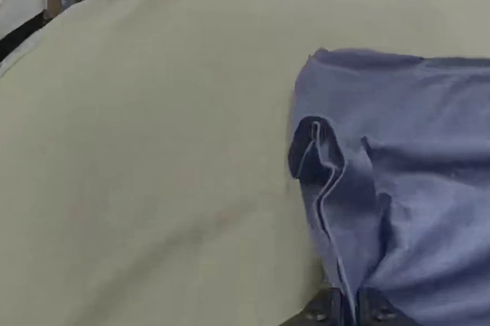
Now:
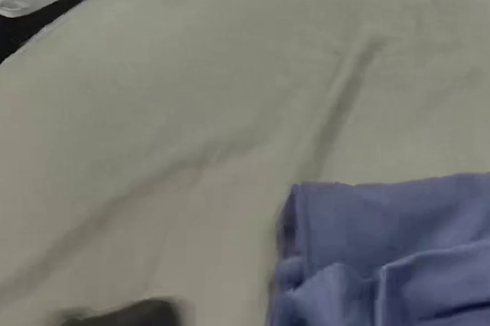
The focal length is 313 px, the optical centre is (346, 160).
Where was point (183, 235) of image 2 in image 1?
[185, 316]
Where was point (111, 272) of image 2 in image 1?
out of view
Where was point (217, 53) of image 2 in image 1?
[186, 95]
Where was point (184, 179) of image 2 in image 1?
[174, 253]
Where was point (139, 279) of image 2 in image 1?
out of view
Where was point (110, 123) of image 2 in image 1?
[86, 185]
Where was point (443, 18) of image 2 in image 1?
[416, 35]
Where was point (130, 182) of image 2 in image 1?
[118, 258]
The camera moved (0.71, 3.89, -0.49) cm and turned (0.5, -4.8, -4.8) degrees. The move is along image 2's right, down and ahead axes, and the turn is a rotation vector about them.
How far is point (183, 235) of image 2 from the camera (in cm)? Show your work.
In image 1: (185, 316)
Lens distortion: too large to triangulate
Estimated depth: about 15.7 cm
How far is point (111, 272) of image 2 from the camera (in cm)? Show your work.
In image 1: out of view, so can't triangulate
Estimated depth: about 13.7 cm
